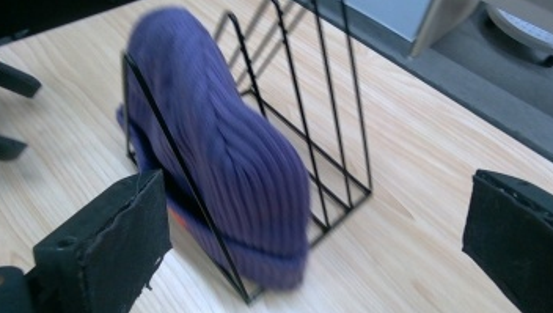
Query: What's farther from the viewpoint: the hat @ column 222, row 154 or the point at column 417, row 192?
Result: point at column 417, row 192
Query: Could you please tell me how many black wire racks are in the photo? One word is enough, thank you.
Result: One
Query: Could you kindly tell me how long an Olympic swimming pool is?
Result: An Olympic swimming pool is 50 meters long.
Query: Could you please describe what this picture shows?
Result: A purple knitted hat rests in a black wire rack on a light wood-grain surface, with dark gripper fingers at the edges of the view.
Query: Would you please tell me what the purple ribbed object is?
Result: It looks like a knitted hat.
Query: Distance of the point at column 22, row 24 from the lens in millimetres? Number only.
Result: 1246
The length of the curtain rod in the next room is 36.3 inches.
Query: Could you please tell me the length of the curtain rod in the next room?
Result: 36.3 inches
